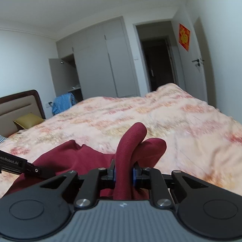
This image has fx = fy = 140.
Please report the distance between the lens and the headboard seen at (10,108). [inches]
60.3
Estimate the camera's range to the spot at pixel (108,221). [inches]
1.8
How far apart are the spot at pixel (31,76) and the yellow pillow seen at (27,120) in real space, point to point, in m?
1.118
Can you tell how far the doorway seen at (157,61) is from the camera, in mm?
3888
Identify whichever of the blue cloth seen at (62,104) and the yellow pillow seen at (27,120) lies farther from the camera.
blue cloth
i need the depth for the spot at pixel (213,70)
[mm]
1871
